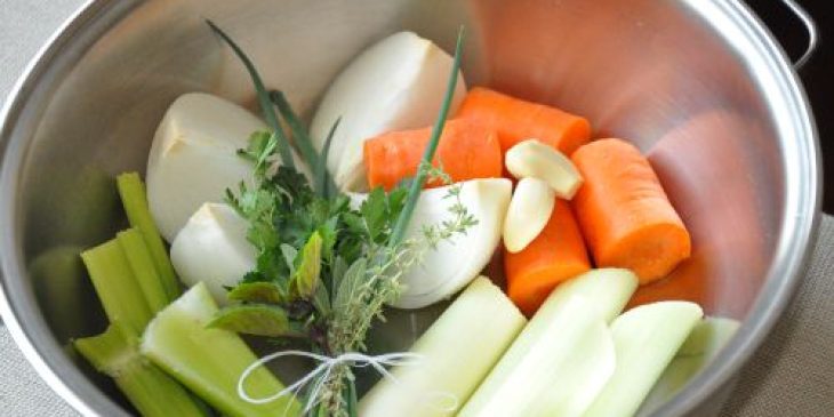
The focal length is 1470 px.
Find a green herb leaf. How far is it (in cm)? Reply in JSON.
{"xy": [256, 320], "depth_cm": 62.0}
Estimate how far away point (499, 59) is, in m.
0.75
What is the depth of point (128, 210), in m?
0.67
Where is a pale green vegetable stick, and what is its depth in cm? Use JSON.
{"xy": [117, 286], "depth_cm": 64.5}
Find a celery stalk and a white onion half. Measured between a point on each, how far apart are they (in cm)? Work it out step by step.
Celery stalk: pixel (147, 230), depth ≈ 67.2 cm
White onion half: pixel (382, 99), depth ≈ 71.5 cm
Offset in the image plane ≈ 12.3 cm
Depth offset = 71.5 - 67.2 = 4.3 cm
Distance = sqrt(offset in the image plane^2 + depth offset^2) = sqrt(12.3^2 + 4.3^2) = 13.0 cm
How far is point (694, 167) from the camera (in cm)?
69.5
